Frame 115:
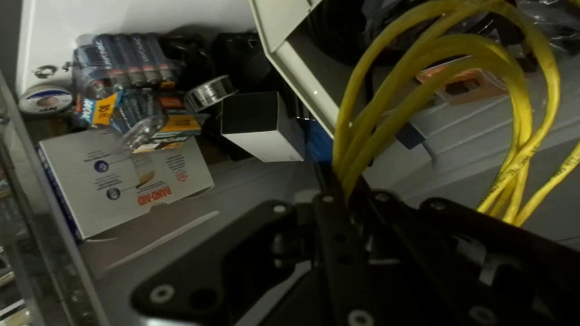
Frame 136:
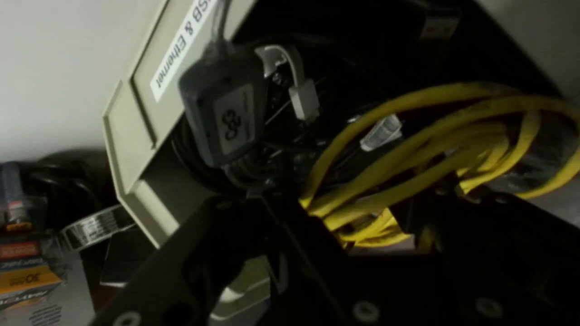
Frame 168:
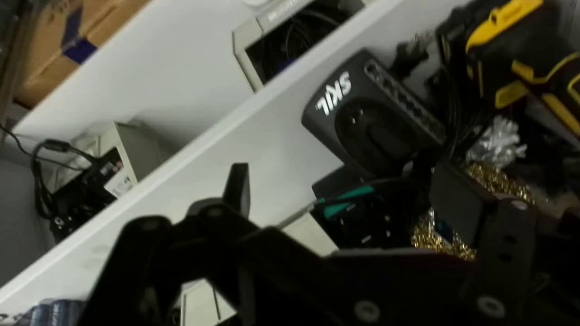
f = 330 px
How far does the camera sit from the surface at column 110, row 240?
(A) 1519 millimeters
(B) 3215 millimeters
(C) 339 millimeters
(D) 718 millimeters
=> (C) 339 millimeters
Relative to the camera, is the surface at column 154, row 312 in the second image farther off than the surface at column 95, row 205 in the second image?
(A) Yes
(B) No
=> (B) No
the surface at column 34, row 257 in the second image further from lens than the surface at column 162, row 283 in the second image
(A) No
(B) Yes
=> (B) Yes
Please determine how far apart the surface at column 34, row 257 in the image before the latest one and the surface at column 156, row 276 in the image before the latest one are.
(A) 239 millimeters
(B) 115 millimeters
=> (A) 239 millimeters
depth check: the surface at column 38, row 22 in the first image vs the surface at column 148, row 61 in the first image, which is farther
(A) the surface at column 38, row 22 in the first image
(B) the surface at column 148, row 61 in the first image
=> (B) the surface at column 148, row 61 in the first image
